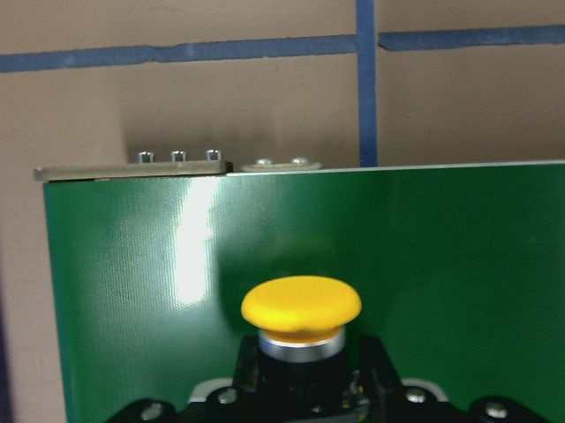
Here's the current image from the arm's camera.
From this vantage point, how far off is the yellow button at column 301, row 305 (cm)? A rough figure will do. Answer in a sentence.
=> That's 14 centimetres.
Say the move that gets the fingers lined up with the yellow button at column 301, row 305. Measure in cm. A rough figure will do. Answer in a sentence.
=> Correction is 1 centimetre to the left and 3 centimetres up.
